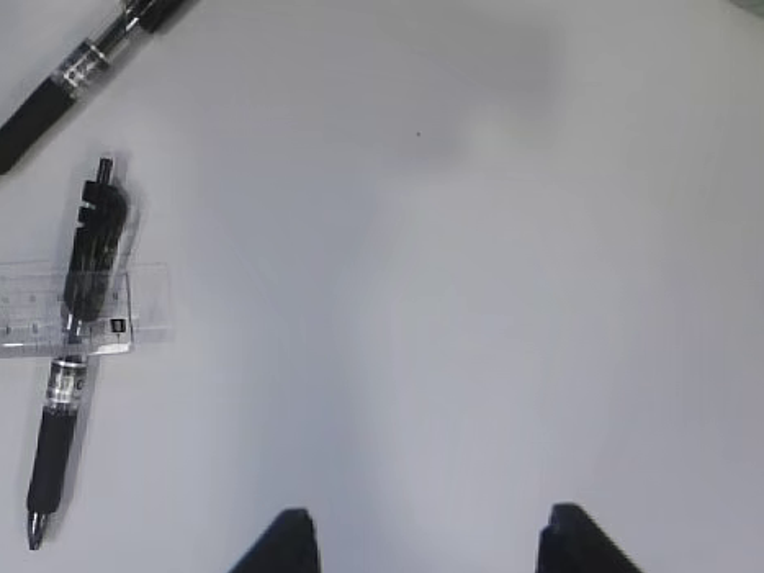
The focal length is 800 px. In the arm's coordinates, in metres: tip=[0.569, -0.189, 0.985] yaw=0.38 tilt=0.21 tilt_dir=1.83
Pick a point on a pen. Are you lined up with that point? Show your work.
Pen: pixel (103, 213)
Going straight down, the gripper lands at: (401, 320)
Error right in the picture ≈ -0.106 m
Error up in the picture ≈ 0.040 m
Picture right, in the arm's axes = (cos(yaw), sin(yaw)) = (cos(0.38), sin(0.38)) = (0.929, 0.371)
Picture up, in the arm's axes = (-sin(yaw), cos(yaw)) = (-0.371, 0.929)
Move = error right × picture right + error up × picture up = -0.106 × (0.929, 0.371) + 0.040 × (-0.371, 0.929) = (-0.113, -0.002) m
New position = tip + move = (0.569, -0.189) + (-0.113, -0.002) = (0.456, -0.191) m
Distance to move = √((-0.113)² + (-0.002)²) = 0.113 m
Lined up (within 0.02 m)? 0.113 ≥ 0.02, so no
